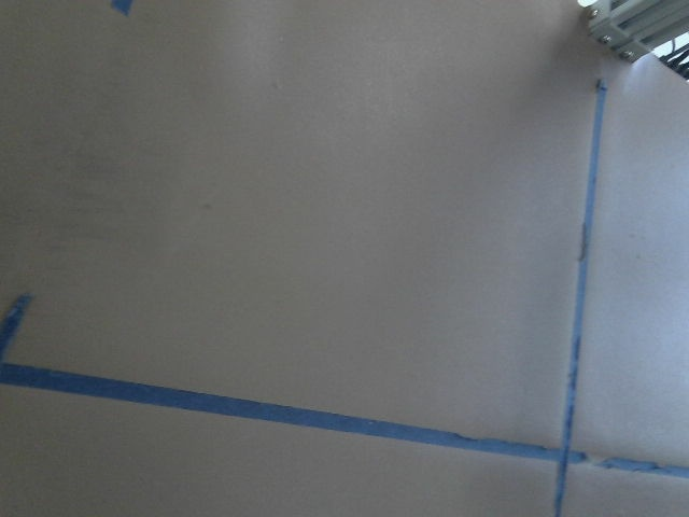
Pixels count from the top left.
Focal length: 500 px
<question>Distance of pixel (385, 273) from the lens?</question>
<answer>Pixel (385, 273) sits about 34.8 centimeters away.</answer>
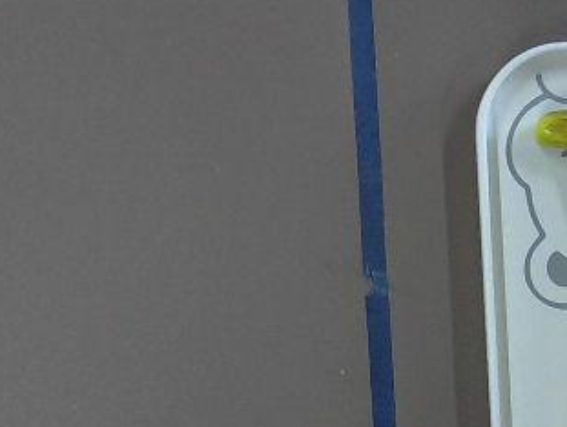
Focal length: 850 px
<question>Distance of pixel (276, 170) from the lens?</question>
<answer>Pixel (276, 170) sits about 34.8 centimeters away.</answer>
